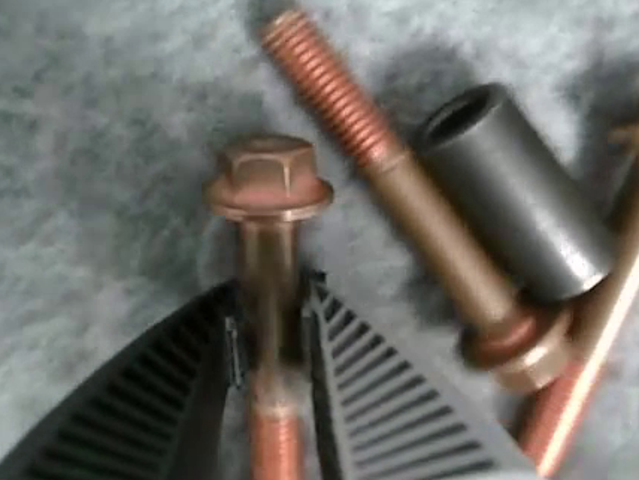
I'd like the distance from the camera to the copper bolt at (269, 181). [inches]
about 4.2 in

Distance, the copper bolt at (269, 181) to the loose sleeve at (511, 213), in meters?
about 0.042 m

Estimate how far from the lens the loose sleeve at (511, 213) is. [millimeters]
about 117 mm

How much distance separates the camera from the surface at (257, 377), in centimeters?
about 12.3 cm

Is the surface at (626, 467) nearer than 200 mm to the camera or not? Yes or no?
yes

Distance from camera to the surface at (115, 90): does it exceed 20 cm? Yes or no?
no

